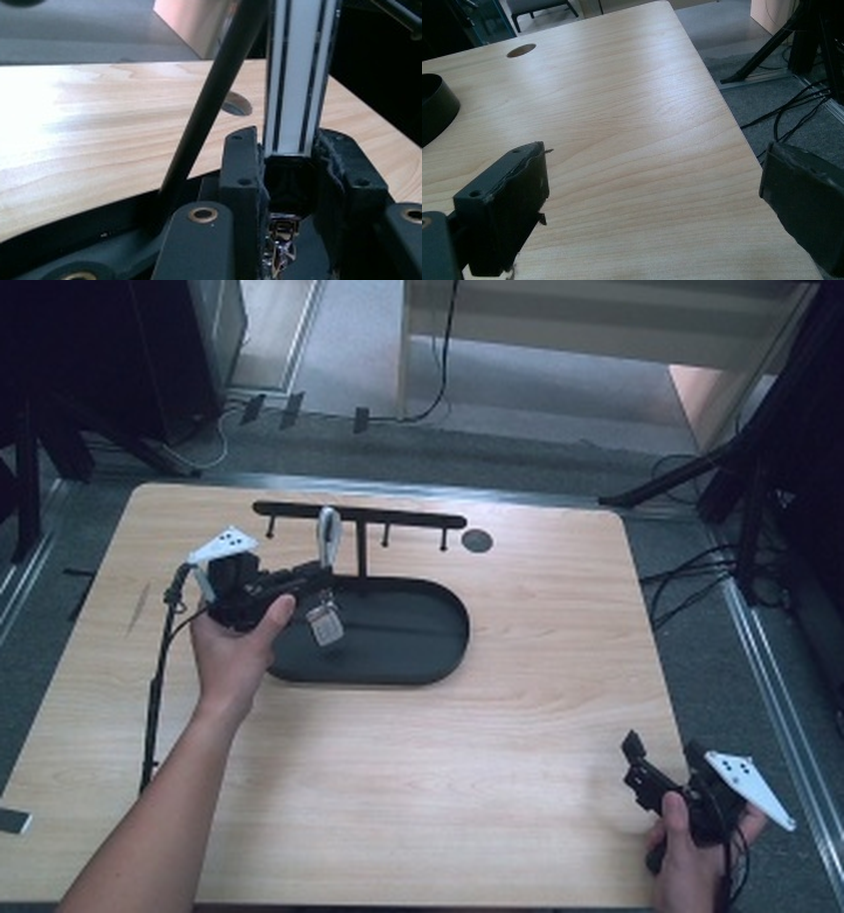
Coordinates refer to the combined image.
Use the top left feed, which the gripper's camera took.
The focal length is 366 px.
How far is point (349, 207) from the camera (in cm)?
7.9
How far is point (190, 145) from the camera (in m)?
0.189
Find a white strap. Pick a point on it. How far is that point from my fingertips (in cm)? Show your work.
Where the fingertips would meet: pixel (281, 178), depth ≈ 11.4 cm
White strap: pixel (303, 54), depth ≈ 9.0 cm
Ahead = object depth - fingertip depth = 9.0 - 11.4 = -2.4 cm
Right of the fingertips ≈ 0.3 cm
Down from the fingertips ≈ -3.2 cm
Total distance = √(ahead² + right² + down²) = √((-2.4)² + 0.3² + (-3.2)²) = 4.0 cm
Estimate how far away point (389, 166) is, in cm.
44.9
